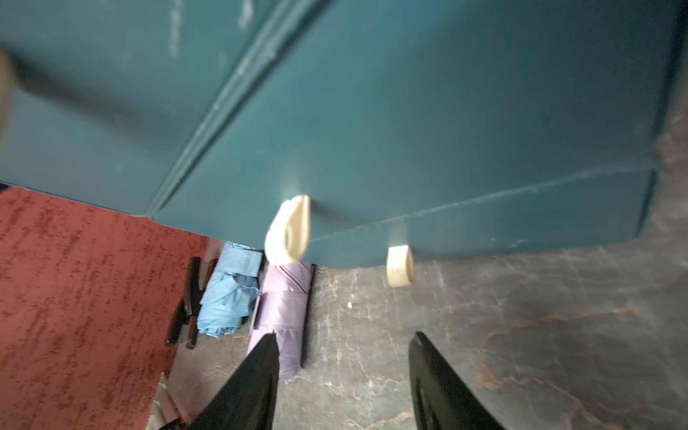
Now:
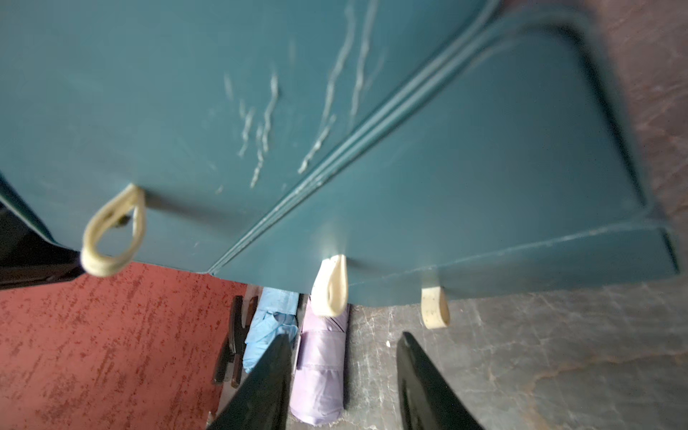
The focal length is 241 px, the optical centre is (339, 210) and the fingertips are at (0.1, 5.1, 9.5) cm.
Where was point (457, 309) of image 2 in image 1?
[421, 271]
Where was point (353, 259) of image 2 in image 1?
[318, 203]
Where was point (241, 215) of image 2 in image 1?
[169, 116]
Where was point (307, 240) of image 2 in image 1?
[263, 171]
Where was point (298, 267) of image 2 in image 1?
[255, 212]
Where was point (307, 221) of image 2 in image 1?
[260, 135]
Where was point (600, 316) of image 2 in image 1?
[557, 278]
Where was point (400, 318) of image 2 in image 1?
[364, 280]
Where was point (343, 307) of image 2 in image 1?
[303, 257]
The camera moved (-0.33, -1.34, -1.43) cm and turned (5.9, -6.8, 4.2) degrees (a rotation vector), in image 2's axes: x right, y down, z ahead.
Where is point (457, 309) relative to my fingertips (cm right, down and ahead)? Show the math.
Same point in image 1: (421, 271)
Lens distortion: small, but non-square pixels can throw off triangulation
Depth by eye ≈ 16.9 cm
Right of the camera ≈ 8.3 cm
Down from the camera ≈ 6.5 cm
Offset = (right, down, depth) - fingertips = (8.3, 6.5, 16.9) - (0.1, 5.1, 9.5) = (8.2, 1.4, 7.4) cm
Would closing now pinch that exact spot? no
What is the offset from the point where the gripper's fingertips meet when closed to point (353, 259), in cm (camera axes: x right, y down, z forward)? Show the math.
Same point in image 1: (318, 203)
Lens distortion: small, but non-square pixels can throw off triangulation
Depth by eye ≈ 10.7 cm
Right of the camera ≈ 0.6 cm
Down from the camera ≈ 2.0 cm
Offset = (right, down, depth) - fingertips = (0.6, 2.0, 10.7) - (0.1, 5.1, 9.5) = (0.5, -3.1, 1.2) cm
Would closing now pinch that exact spot? no
